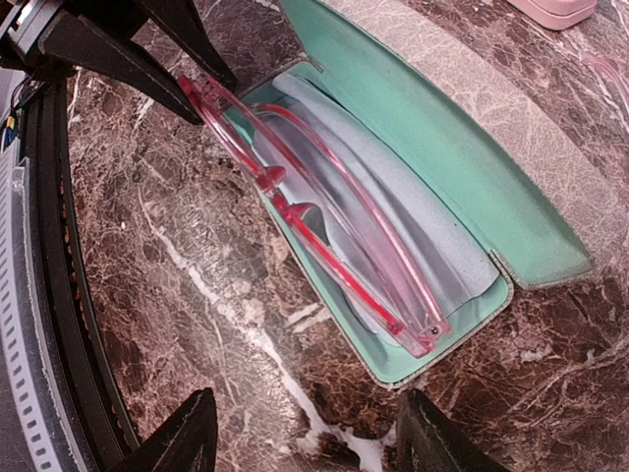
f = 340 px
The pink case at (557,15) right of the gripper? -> yes
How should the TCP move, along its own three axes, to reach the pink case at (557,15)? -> 0.161 m right; 0.155 m up; 0.127 m forward
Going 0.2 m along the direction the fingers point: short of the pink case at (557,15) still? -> no
